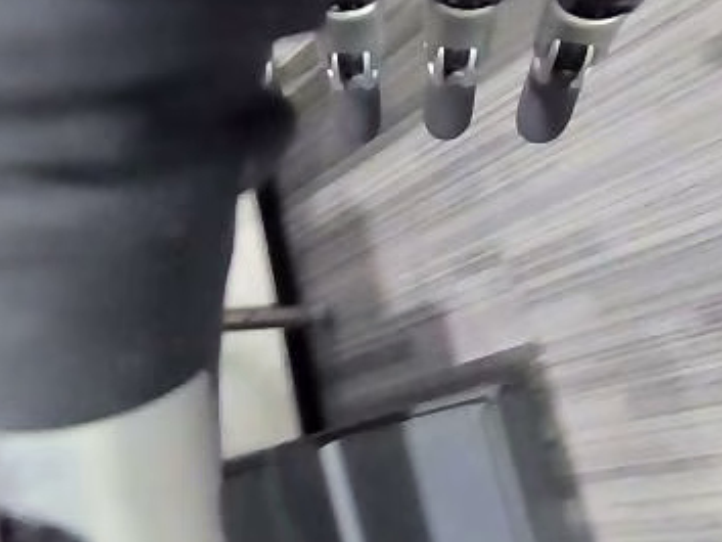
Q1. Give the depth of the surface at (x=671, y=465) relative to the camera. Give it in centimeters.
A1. approximately 58.7 cm

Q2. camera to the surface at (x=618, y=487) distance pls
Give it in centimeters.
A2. approximately 61.5 cm

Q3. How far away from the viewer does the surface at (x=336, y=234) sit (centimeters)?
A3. approximately 82.6 cm

